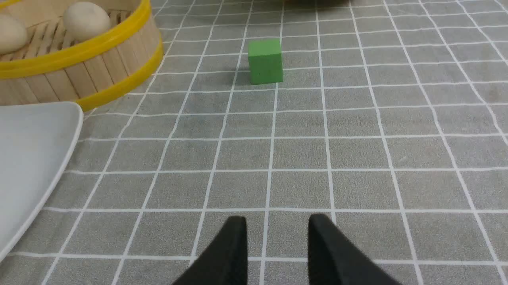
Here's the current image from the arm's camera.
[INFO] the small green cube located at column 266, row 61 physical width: 3.4 centimeters.
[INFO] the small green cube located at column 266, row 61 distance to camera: 37.3 centimeters.
